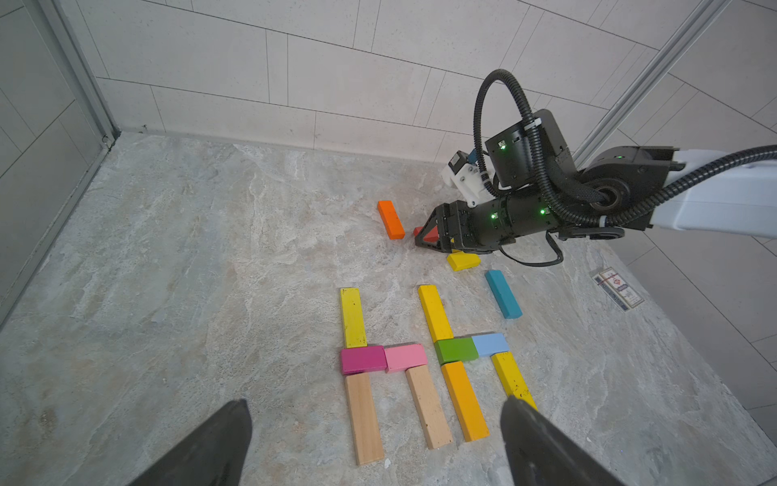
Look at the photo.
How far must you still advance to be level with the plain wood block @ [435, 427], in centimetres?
Approx. 14 centimetres.
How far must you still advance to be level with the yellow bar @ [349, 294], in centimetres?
Approx. 27 centimetres.
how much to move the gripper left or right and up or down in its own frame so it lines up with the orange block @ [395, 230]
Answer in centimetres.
Right: 3 centimetres and down: 10 centimetres.
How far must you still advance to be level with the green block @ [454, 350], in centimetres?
Approx. 23 centimetres.
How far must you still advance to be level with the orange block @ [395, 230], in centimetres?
Approx. 41 centimetres.
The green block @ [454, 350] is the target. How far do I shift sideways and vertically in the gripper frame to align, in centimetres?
Right: 11 centimetres and down: 21 centimetres.
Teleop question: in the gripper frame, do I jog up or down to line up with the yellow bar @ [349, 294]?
Down.
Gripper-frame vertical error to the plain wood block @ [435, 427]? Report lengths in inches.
Down: 9 inches.
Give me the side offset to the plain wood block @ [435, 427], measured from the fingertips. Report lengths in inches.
Right: 3 inches.
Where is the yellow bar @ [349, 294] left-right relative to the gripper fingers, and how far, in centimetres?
Left: 4 centimetres.
